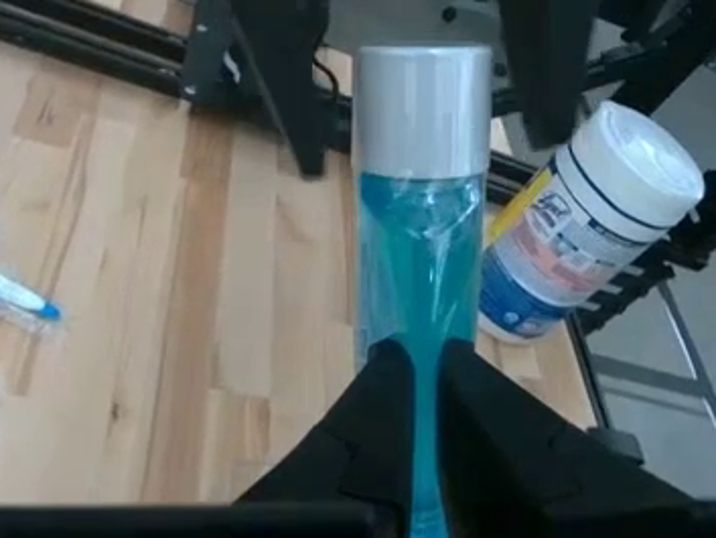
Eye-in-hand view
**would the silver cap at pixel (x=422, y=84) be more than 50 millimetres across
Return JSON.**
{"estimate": false}

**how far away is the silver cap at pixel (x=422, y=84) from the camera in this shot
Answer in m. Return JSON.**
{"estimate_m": 0.100}

